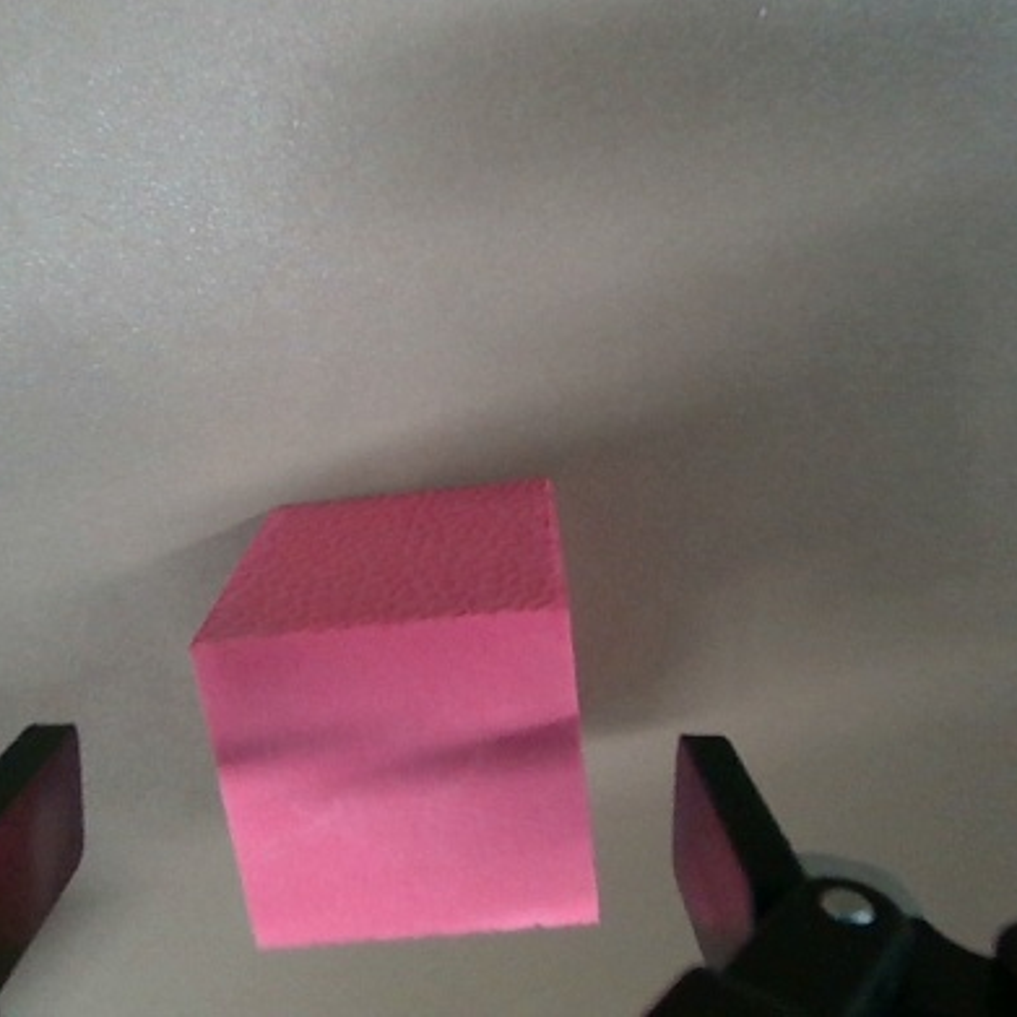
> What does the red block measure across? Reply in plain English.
Approximately 60 millimetres.
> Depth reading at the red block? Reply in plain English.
I'd estimate 161 millimetres.
